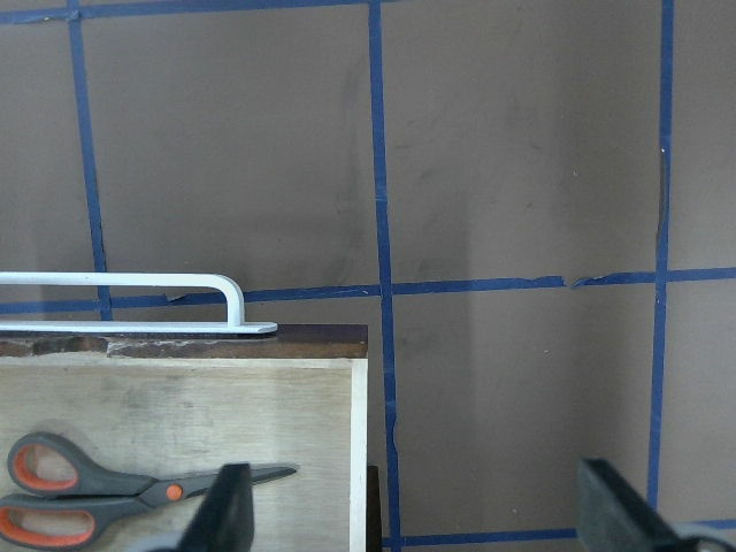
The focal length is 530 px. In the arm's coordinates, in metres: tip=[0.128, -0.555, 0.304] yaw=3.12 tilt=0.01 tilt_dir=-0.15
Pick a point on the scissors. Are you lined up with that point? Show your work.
Scissors: at (93, 495)
Spot straight below the gripper: (388, 310)
Gap right in the image ~ -0.201 m
Gap up in the image ~ -0.103 m
Image right, in the arm's axes = (cos(yaw), sin(yaw)) = (cos(3.12), sin(3.12)) = (-1.000, 0.022)
Image up, in the arm's axes = (-sin(yaw), cos(yaw)) = (-0.022, -1.000)
Move = gap right * image right + gap up * image up = -0.201 * (-1.000, 0.022) + (-0.103) * (-0.022, -1.000) = (0.203, 0.099) m
Target = tip + move = (0.128, -0.555) + (0.203, 0.099) = (0.331, -0.456) m
Length of the move = sqrt(0.203**2 + 0.099**2) = 0.226 m
Lined up (within 0.02 m)? 0.226 >= 0.02, so no
